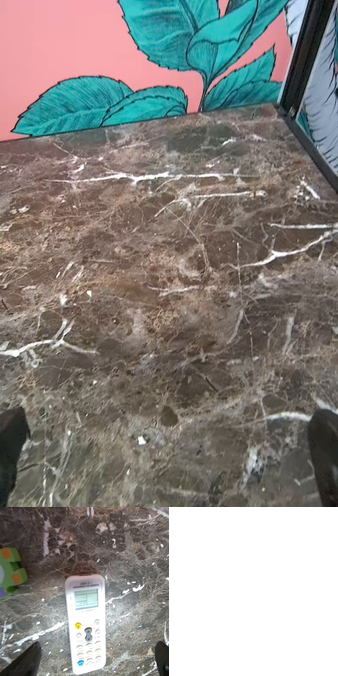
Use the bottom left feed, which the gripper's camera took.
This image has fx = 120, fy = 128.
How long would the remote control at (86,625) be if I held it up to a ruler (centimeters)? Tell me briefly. 13 centimeters end to end.
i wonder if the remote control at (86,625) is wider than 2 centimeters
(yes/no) Yes
